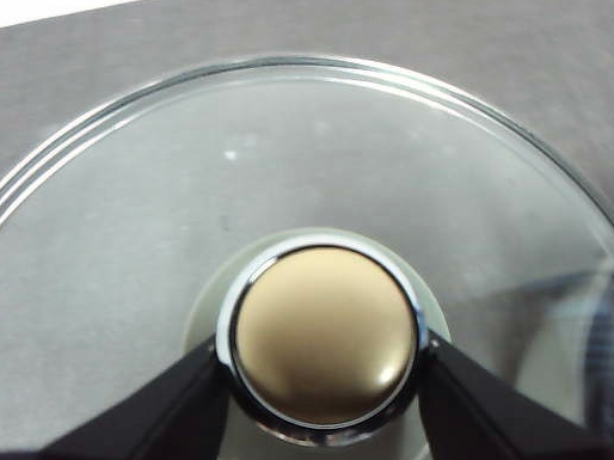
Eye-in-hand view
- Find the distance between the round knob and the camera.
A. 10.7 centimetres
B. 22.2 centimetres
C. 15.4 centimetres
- A
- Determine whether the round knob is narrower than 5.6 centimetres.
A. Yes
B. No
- A
